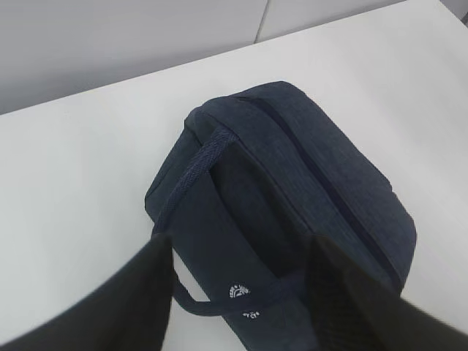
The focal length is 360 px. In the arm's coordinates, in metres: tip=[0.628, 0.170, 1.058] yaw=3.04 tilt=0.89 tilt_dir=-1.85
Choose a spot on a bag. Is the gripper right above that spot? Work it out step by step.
Bag: at (260, 175)
Where the gripper would land: (175, 333)
Offset right in the image ≈ 0.039 m
Offset up in the image ≈ 0.091 m
Image right, in the arm's axes = (cos(yaw), sin(yaw)) = (cos(3.04), sin(3.04)) = (-0.995, 0.101)
Image up, in the arm's axes = (-sin(yaw), cos(yaw)) = (-0.101, -0.995)
Move = offset right × image right + offset up × image up = 0.039 × (-0.995, 0.101) + 0.091 × (-0.101, -0.995) = (-0.048, -0.087) m
Target = tip + move = (0.628, 0.170) + (-0.048, -0.087) = (0.580, 0.083) m
Distance to move = √((-0.048)² + (-0.087)²) = 0.099 m
Lined up (within 0.02 m)? 0.099 ≥ 0.02, so no
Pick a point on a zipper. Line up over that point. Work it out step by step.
Zipper: at (257, 102)
Where the gripper would land: (175, 333)
Offset right in the image ≈ 0.038 m
Offset up in the image ≈ 0.158 m
Image right, in the arm's axes = (cos(yaw), sin(yaw)) = (cos(3.04), sin(3.04)) = (-0.995, 0.101)
Image up, in the arm's axes = (-sin(yaw), cos(yaw)) = (-0.101, -0.995)
Move = offset right × image right + offset up × image up = 0.038 × (-0.995, 0.101) + 0.158 × (-0.101, -0.995) = (-0.054, -0.153) m
Target = tip + move = (0.628, 0.170) + (-0.054, -0.153) = (0.574, 0.017) m
Distance to move = √((-0.054)² + (-0.153)²) = 0.162 m
Lined up before the move (within 0.02 m)? 0.162 ≥ 0.02, so no
